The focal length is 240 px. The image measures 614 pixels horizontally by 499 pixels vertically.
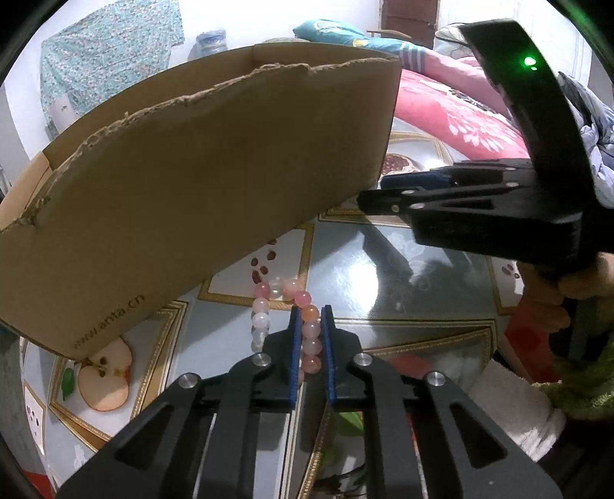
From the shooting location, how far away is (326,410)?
100mm

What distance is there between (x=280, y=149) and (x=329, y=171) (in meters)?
0.045

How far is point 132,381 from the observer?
0.103 m

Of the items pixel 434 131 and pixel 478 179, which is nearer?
pixel 478 179

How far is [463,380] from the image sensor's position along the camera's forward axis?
10.4 centimetres

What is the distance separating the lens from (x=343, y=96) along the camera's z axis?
0.347ft

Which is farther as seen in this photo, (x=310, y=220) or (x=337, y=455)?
(x=310, y=220)

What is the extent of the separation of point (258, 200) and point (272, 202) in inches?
0.42

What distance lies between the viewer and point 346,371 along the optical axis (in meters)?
0.076

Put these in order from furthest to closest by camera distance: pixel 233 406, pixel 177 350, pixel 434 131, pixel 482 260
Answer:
pixel 434 131 > pixel 482 260 > pixel 177 350 > pixel 233 406

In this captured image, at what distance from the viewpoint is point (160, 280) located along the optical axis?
117 millimetres

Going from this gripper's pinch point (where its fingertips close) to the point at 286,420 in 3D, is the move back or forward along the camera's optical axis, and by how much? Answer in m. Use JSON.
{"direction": "back", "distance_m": 0.033}

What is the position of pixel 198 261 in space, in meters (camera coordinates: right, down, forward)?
(-0.064, 0.002, 0.129)

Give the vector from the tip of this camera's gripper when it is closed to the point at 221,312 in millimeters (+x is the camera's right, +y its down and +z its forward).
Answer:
(-51, -3, 2)

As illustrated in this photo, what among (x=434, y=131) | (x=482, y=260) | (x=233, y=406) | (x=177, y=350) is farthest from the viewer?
(x=434, y=131)

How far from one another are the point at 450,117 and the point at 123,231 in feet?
1.238

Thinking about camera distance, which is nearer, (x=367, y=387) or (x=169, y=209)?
(x=367, y=387)

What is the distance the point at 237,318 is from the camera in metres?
0.131

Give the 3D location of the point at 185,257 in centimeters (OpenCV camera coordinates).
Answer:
(-6.8, -0.1, 11.9)

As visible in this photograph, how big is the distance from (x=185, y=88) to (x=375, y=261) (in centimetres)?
28.2

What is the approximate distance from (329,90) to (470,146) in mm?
232

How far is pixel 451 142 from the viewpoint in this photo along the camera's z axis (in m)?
0.228

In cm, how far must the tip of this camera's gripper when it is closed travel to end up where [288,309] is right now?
1.3

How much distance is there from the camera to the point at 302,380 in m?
0.110

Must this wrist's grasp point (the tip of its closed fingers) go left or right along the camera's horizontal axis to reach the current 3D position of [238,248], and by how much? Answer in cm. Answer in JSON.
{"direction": "left", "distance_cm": 4.3}

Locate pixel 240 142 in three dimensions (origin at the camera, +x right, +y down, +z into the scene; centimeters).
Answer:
(-2.9, -5.1, 9.3)

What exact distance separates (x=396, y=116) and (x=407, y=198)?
24.1 centimetres
